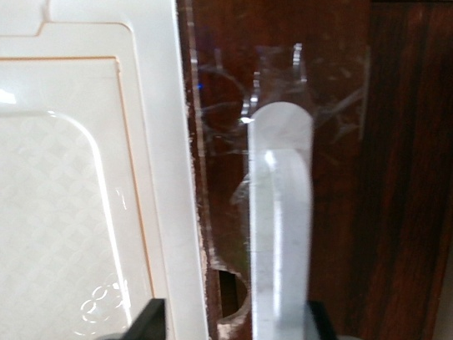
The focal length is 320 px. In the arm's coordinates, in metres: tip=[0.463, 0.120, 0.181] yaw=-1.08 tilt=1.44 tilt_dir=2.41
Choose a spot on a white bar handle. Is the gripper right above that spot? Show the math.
White bar handle: at (279, 237)
Going straight down, the gripper lands at: (254, 292)
Gap right in the image ≈ 0.013 m
Gap up in the image ≈ 0.043 m
Image right, in the arm's axes = (cos(yaw), sin(yaw)) = (cos(-1.08), sin(-1.08)) = (0.471, -0.882)
Image up, in the arm's axes = (-sin(yaw), cos(yaw)) = (0.882, 0.471)
Move = gap right × image right + gap up × image up = 0.013 × (0.471, -0.882) + 0.043 × (0.882, 0.471) = (0.044, 0.009) m
New position = tip + move = (0.463, 0.120) + (0.044, 0.009) = (0.507, 0.129) m
Length of the move = √(0.044² + 0.009²) = 0.045 m
Lined up (within 0.02 m)? 0.045 ≥ 0.02, so no
